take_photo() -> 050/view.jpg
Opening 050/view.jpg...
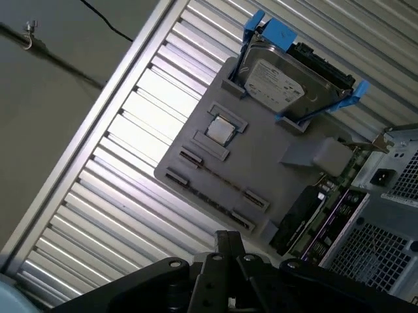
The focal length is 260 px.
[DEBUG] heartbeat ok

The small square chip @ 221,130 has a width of 34 millimetres.
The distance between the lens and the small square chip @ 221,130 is 361 millimetres.
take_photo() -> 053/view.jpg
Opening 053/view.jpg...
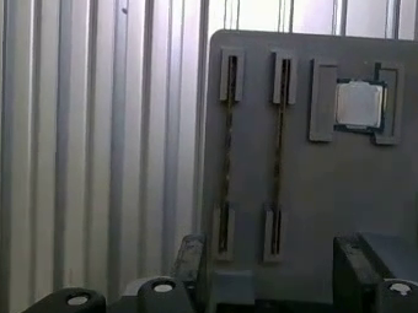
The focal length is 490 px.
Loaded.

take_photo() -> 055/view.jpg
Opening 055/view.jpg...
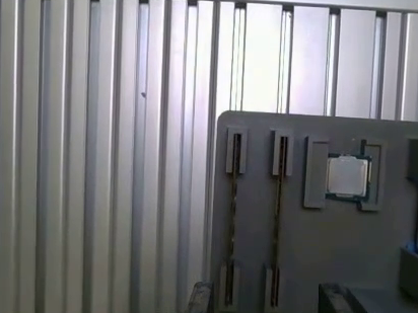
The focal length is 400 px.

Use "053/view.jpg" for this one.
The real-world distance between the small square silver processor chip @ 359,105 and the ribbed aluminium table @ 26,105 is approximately 237 millimetres.
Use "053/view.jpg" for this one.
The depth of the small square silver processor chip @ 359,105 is 341 millimetres.
